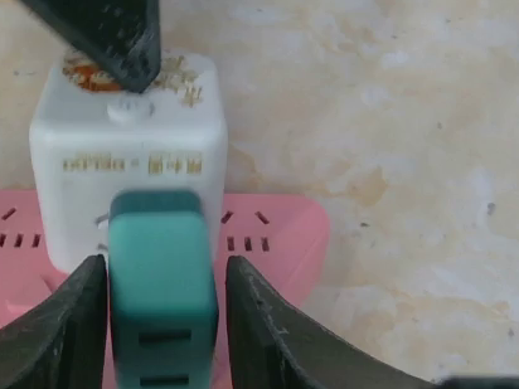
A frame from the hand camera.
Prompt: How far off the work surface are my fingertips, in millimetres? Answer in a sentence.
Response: To bring its tips level with the work surface, the hand must descend 91 millimeters.

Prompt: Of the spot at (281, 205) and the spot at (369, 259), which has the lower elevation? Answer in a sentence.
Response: Of the spot at (281, 205) and the spot at (369, 259), the spot at (369, 259) is lower.

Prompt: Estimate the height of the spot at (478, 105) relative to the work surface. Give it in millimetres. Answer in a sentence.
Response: The spot at (478, 105) is 0 millimeters above the work surface.

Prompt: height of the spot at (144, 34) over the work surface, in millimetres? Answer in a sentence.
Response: The spot at (144, 34) is 100 millimeters above the work surface.

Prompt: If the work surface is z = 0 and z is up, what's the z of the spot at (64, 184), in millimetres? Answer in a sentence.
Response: Measured up from the work surface, the spot at (64, 184) is at 89 millimeters.

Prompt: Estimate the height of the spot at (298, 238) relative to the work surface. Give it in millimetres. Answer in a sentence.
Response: Relative to the work surface, the height of the spot at (298, 238) is 42 millimeters.

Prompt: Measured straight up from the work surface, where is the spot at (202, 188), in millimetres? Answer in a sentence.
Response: The spot at (202, 188) is 89 millimeters above the work surface.

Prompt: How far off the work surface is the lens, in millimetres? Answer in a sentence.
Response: The camera is 241 millimeters above the work surface.

